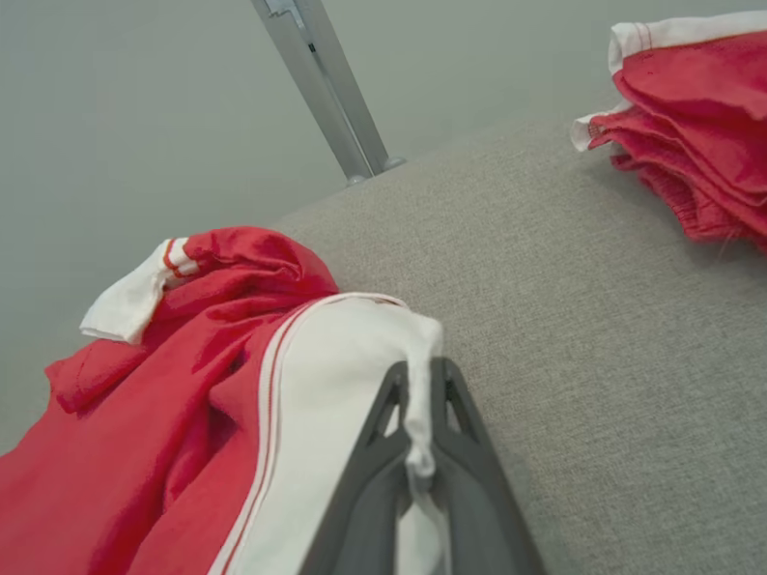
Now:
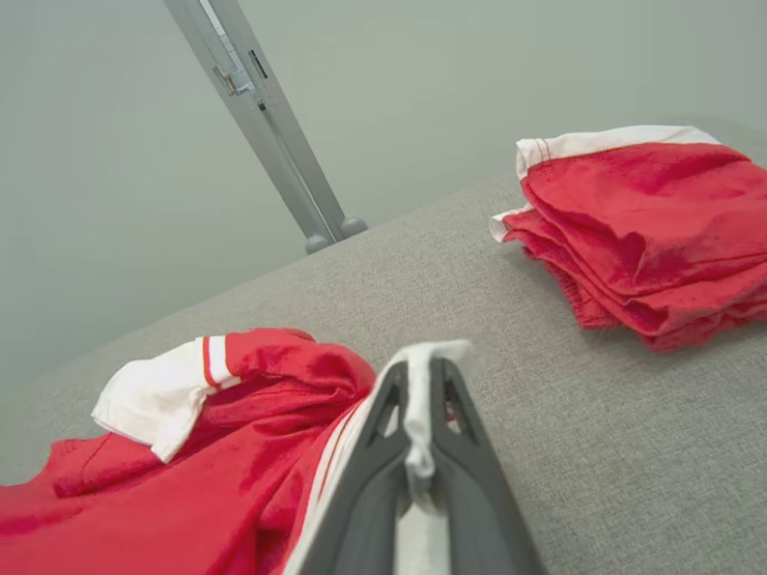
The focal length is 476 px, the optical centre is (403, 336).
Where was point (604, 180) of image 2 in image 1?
[715, 74]
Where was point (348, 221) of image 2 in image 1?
[391, 161]
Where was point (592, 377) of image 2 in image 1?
[703, 299]
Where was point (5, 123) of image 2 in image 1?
[39, 49]
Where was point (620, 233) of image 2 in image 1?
[760, 113]
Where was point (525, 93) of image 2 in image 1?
[593, 15]
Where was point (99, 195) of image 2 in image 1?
[136, 129]
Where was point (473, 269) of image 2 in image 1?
[547, 186]
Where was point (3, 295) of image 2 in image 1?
[43, 234]
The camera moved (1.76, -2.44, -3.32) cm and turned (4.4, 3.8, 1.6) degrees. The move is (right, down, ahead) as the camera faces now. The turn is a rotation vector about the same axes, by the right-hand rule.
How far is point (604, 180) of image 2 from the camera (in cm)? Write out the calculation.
In image 1: (715, 74)
Lens distortion: too large to triangulate
Depth ~ 28.8 cm
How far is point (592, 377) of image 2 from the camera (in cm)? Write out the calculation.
In image 1: (703, 299)
Lens distortion: small
Without the rotation = (703, 299) rotated by (-4.4, -3.8, -1.6) degrees = (659, 329)
Disparity in x = 659 - 592 = 67 px
Pixels from centre = 659 - 403 = 256 px
Depth = (focal length * move right - pixels from centre * move ahead) / disparity = (476 * 1.76 - 256 * (-3.32)) / 67 = (837.76 - (-849.92)) / 67 = 1687.68 / 67 = 25.2 cm
